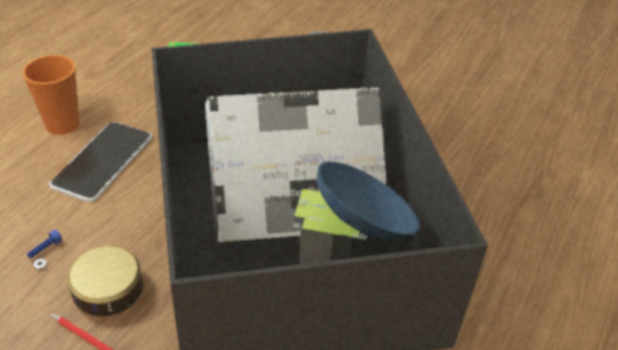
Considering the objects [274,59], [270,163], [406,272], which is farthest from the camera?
[274,59]

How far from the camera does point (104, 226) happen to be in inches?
34.90

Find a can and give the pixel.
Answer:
[106, 281]

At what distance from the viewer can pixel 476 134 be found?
3.492 feet

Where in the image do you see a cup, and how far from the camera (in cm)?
(54, 94), 96.0 cm

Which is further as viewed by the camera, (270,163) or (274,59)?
(274,59)

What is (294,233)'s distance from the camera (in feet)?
2.692

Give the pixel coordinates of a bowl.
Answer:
[364, 202]

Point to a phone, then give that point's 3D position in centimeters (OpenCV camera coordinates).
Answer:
[101,162], at (-29.7, -1.8, 96.6)

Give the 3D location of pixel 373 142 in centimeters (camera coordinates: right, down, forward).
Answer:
(7.8, -4.0, 84.5)

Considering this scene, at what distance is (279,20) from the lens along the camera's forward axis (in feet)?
4.240

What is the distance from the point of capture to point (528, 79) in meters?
1.179

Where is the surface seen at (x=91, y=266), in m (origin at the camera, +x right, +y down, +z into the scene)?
(-0.256, 0.108, 0.791)

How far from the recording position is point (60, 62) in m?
1.000

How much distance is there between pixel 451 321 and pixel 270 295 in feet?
0.696

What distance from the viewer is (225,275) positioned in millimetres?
622

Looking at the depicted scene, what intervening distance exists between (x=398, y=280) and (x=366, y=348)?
11.3 cm

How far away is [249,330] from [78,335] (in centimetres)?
21.5

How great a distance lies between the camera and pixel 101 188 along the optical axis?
926mm

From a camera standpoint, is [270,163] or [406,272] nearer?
[406,272]

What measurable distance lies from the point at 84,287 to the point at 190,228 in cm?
16.7
